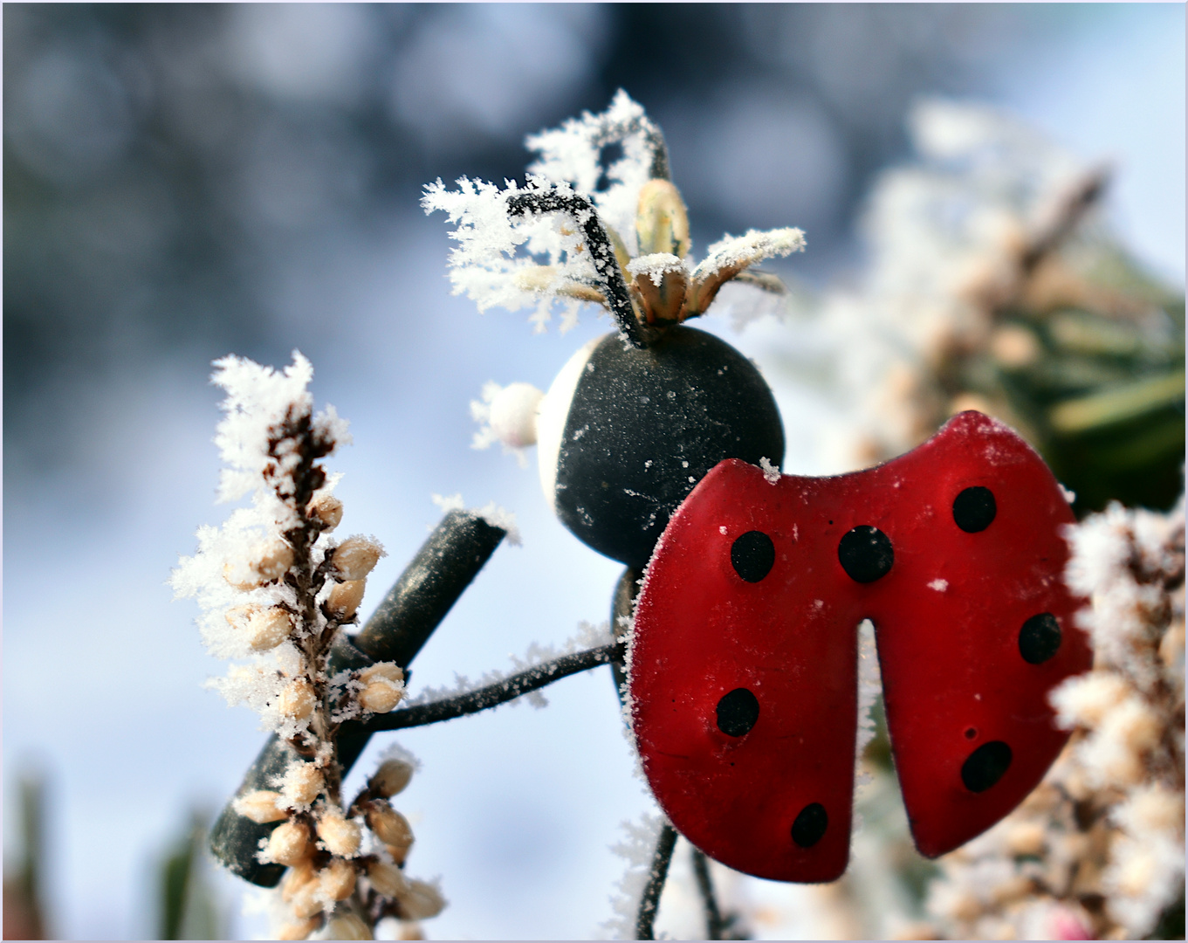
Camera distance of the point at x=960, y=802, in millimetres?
70
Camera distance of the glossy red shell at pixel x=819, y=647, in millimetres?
67
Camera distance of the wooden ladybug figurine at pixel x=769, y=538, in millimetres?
66
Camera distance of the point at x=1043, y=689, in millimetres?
71
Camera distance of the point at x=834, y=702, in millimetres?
68
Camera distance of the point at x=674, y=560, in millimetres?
64
